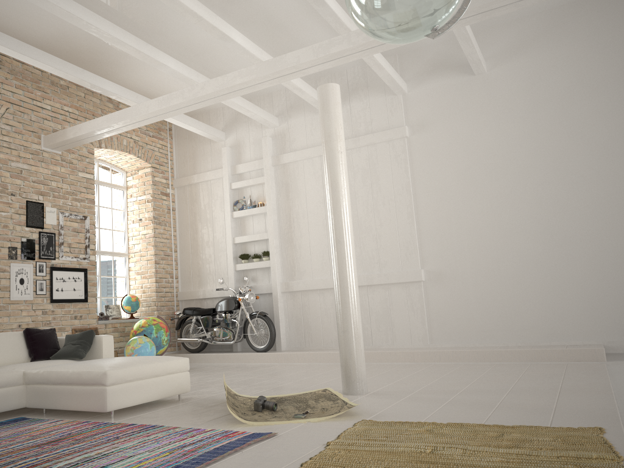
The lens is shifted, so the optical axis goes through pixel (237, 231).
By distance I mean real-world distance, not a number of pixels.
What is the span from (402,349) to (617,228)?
3160mm

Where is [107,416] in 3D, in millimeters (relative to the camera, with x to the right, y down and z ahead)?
(-1133, 1621, 4753)

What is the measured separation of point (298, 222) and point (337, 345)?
217cm

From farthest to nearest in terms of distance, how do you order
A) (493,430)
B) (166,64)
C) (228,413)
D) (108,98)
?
(108,98), (166,64), (228,413), (493,430)

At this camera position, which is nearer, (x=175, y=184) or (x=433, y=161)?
(x=433, y=161)

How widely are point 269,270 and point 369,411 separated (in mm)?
5335

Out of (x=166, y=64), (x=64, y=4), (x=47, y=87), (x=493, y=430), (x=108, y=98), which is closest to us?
(x=493, y=430)

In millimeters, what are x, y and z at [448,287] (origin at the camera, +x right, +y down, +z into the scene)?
(3086, 820, 7944)

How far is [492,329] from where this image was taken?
7.58 meters

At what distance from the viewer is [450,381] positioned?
567 centimetres

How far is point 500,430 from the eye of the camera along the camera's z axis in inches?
133

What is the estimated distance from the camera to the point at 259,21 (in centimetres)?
746

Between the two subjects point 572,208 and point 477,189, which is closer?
point 572,208

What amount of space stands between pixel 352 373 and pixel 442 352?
9.18ft

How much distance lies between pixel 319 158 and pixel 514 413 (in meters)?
5.96

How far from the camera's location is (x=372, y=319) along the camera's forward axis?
27.8 ft

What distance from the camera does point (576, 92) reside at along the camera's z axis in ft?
24.0

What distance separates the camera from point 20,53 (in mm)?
6595

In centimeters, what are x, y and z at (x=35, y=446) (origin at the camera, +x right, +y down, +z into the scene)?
(-138, 147, 372)

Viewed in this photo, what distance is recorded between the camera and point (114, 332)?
9.00m

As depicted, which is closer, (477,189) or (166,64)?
(166,64)

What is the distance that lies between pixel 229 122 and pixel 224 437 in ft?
24.7

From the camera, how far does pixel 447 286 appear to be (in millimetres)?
7948
